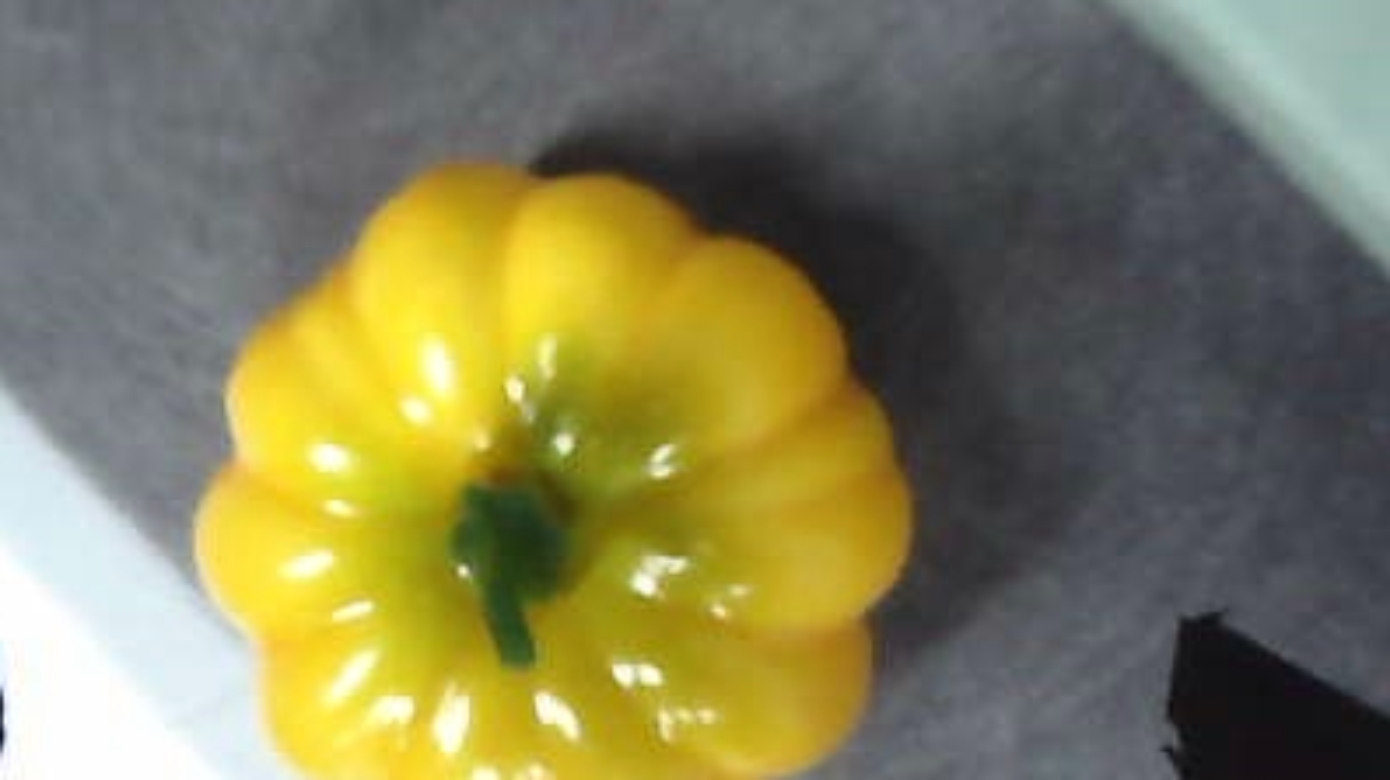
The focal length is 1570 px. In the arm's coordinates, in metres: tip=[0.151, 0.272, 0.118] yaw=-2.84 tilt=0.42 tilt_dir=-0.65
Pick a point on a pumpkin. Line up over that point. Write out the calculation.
Pumpkin: at (551, 508)
Spot straight below the gripper: (696, 569)
Gap right in the picture: about -0.016 m
Gap up in the picture: about 0.006 m
Picture right, in the arm's axes = (cos(yaw), sin(yaw)) = (cos(-2.84), sin(-2.84)) = (-0.955, -0.297)
Picture up, in the arm's axes = (-sin(yaw), cos(yaw)) = (0.297, -0.955)
Move = gap right * picture right + gap up * picture up = -0.016 * (-0.955, -0.297) + 0.006 * (0.297, -0.955) = (0.017, -0.001) m
New position = tip + move = (0.151, 0.272) + (0.017, -0.001) = (0.168, 0.271) m
Length of the move = sqrt(0.017^2 + (-0.001)^2) = 0.017 m
Lined up before the move (within 0.02 m)? 0.017 < 0.02, so yes
